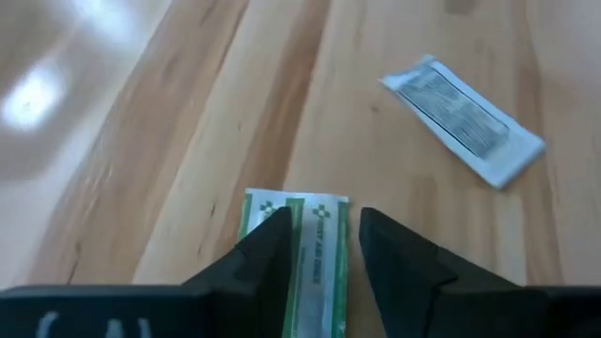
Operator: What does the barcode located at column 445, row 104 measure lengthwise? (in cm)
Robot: 4.1 centimetres
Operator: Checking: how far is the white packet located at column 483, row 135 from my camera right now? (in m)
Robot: 0.112 metres
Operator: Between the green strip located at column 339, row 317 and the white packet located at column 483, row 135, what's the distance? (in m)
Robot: 0.082 metres
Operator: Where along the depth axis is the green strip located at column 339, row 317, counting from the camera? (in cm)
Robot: 9.3 centimetres
